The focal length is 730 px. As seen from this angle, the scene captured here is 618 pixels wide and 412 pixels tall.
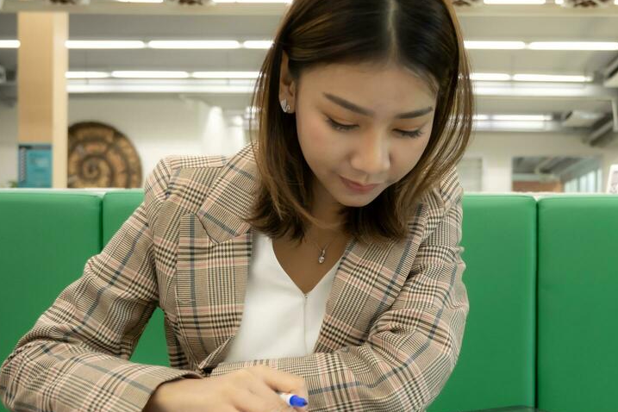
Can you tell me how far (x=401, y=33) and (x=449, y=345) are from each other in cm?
39

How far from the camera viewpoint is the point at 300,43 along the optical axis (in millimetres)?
928

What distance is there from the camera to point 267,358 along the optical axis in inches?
37.5

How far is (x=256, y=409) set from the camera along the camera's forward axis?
70cm

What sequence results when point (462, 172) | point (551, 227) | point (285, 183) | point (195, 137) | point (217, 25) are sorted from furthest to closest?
point (462, 172), point (195, 137), point (217, 25), point (551, 227), point (285, 183)

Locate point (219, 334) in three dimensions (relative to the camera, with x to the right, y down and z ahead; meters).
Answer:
(-0.12, 0.18, 1.02)

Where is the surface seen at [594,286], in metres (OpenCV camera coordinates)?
(0.62, 0.17, 1.51)

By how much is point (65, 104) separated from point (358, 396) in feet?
16.6

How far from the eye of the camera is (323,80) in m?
0.88

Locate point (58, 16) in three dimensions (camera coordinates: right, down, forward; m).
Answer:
(-1.72, -1.31, 5.64)

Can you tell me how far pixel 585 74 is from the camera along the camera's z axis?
33.5ft

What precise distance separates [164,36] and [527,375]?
855 cm

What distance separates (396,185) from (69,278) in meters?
0.89

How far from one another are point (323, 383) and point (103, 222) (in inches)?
38.5

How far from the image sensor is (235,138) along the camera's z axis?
11.1m

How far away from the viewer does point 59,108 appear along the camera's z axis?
538cm

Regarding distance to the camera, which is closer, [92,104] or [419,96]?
[419,96]

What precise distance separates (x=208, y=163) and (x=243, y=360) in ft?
1.00

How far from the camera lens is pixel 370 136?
2.83 feet

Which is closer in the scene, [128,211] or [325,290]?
[325,290]

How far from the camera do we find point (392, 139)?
87cm

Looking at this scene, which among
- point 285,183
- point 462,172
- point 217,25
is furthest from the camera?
point 462,172

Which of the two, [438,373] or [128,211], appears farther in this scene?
[128,211]
